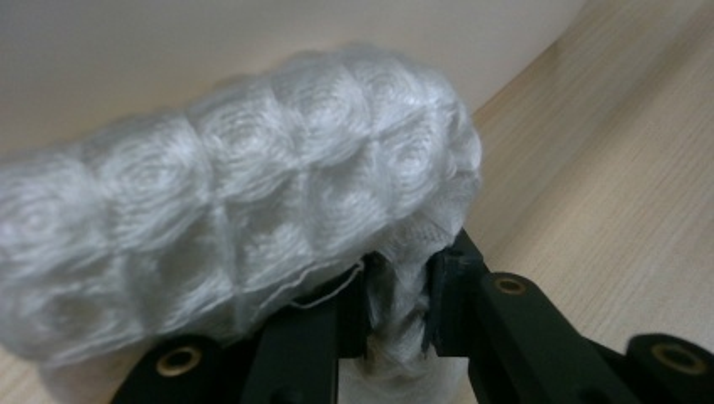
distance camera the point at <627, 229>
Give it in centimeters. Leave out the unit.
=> 14.9
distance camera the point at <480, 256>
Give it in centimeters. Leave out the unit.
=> 7.9
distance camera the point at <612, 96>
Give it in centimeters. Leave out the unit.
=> 17.1
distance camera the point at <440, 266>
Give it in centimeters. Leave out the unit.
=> 7.8
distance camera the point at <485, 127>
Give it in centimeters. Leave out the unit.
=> 17.3
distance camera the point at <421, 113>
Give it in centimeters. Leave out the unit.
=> 6.9
